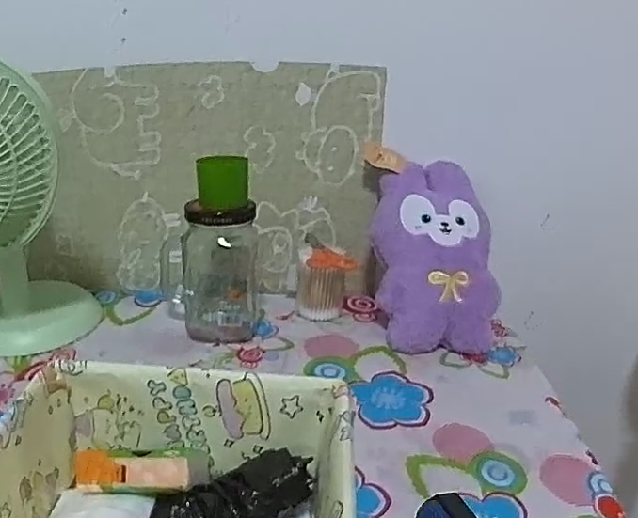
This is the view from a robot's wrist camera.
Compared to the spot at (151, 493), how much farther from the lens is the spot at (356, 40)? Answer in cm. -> 33.3 centimetres.
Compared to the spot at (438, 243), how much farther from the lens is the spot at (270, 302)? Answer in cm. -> 9.8 centimetres.
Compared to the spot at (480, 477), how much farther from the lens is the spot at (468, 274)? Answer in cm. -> 18.6 centimetres.
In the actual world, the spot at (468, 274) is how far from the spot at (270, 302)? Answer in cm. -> 24.2 centimetres.
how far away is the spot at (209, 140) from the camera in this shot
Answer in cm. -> 66.5 centimetres.
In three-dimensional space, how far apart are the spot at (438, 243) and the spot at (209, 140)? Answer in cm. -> 28.6 centimetres.
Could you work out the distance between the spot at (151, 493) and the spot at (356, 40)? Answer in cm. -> 53.0 centimetres.
